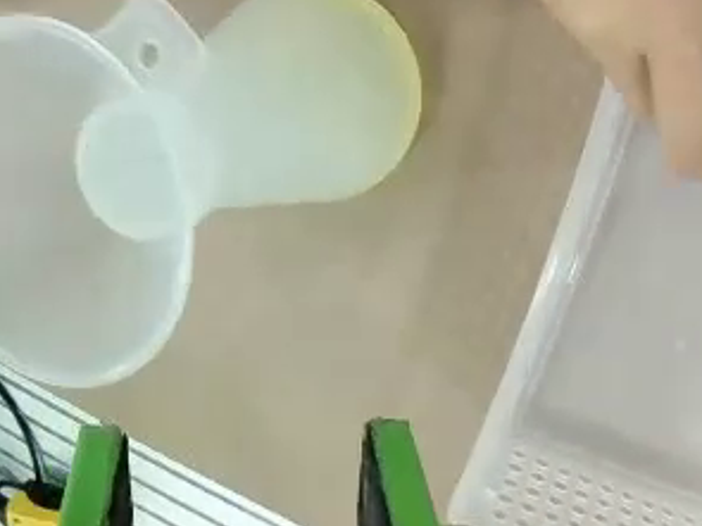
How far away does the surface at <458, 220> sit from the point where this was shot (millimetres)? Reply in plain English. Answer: Along the camera's viewing axis, the surface at <458, 220> is 406 millimetres out.
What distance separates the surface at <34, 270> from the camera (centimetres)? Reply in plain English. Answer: The camera sees the surface at <34, 270> at a depth of 24.6 centimetres.
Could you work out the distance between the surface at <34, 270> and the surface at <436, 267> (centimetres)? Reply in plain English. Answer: Measured point to point, the surface at <34, 270> and the surface at <436, 267> are 21.9 centimetres apart.
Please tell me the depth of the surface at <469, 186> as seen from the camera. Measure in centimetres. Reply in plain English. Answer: In camera coordinates, the surface at <469, 186> has a depth of 39.8 centimetres.
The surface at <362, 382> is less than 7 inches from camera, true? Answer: no
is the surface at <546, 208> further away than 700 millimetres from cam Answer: no
